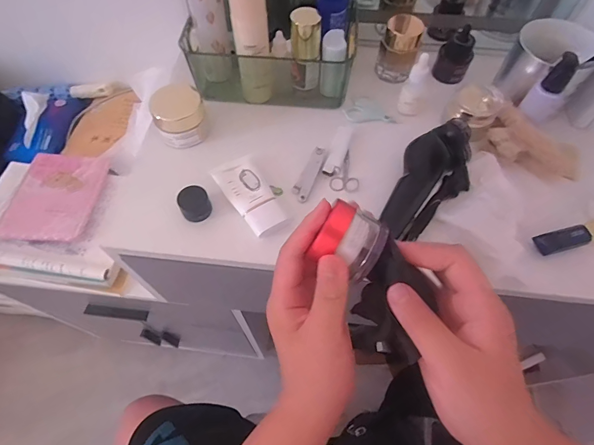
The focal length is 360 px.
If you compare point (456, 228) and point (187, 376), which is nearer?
point (456, 228)

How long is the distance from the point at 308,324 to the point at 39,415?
118.5 cm

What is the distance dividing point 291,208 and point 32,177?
0.487 meters

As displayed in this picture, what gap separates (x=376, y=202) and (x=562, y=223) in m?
0.214

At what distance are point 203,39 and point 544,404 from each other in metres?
1.001

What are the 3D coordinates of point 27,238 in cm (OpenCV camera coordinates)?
(-41.5, 2.5, 55.0)

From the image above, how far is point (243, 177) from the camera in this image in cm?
42.3

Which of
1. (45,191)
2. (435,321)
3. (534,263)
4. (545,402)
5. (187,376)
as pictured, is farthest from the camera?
(187,376)

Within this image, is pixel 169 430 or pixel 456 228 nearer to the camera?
pixel 456 228

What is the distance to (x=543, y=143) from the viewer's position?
0.423 m

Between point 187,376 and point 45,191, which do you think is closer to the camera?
point 45,191

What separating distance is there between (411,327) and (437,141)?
244 millimetres

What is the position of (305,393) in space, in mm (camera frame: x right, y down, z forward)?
(6, 114, 239)

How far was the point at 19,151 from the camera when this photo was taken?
26.04 inches

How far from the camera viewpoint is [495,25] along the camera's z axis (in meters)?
0.504

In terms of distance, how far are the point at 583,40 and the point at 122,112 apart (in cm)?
74.5

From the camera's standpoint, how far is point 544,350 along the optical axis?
761 mm

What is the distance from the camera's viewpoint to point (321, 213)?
0.253 m

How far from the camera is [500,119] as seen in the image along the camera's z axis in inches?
17.76

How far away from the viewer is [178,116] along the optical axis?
0.438m

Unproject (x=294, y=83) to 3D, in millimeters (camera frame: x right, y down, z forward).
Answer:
(-3, -189, 487)

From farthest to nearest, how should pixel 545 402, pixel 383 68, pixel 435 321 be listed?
pixel 545 402
pixel 383 68
pixel 435 321

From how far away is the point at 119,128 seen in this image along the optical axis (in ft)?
2.258
